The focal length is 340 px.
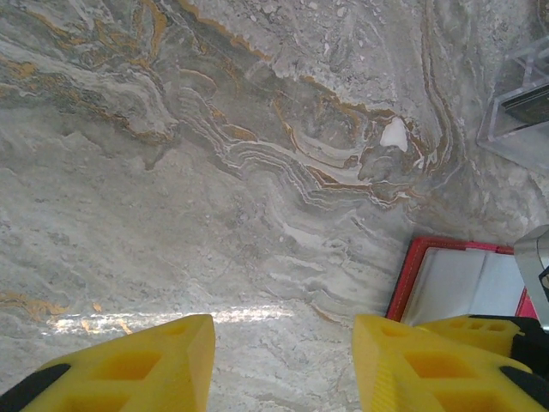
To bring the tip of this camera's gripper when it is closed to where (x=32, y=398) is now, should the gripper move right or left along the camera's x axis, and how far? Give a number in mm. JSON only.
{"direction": "left", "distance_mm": 41}

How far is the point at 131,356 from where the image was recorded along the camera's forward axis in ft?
0.232

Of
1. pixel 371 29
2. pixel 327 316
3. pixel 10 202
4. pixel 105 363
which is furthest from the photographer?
pixel 327 316

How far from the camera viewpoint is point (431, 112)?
20.3cm

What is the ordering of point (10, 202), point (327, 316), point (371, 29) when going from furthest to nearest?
1. point (327, 316)
2. point (371, 29)
3. point (10, 202)

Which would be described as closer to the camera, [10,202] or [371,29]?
[10,202]

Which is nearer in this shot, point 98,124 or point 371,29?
point 98,124

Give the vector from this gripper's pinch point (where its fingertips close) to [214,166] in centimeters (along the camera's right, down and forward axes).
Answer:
(-3.0, -5.3, 5.8)

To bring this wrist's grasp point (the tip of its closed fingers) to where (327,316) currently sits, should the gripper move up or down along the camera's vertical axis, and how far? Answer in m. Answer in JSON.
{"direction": "down", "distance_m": 0.030}

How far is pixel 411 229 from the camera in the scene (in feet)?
0.709

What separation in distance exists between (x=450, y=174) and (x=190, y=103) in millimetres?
173

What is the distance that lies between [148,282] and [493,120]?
0.786 feet

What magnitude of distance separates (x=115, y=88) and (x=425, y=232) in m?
0.195

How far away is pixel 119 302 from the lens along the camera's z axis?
14.5 cm

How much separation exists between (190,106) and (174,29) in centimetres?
3.0

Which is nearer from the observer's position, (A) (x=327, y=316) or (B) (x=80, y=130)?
(B) (x=80, y=130)

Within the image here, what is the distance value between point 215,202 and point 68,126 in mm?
65

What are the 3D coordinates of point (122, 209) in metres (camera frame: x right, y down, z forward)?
(-0.064, 0.001, 0.138)

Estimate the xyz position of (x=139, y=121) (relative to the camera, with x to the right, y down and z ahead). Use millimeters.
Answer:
(-56, -34, 134)

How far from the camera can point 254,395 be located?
18.8 centimetres

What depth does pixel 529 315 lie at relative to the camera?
0.295 metres

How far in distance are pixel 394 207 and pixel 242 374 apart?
0.130 meters

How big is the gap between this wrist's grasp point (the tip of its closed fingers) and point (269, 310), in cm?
9.0

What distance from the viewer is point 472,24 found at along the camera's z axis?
20.2cm

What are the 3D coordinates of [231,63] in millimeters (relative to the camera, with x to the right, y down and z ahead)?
(-20, -62, 145)

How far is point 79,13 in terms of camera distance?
0.118 meters

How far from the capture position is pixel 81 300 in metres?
0.138
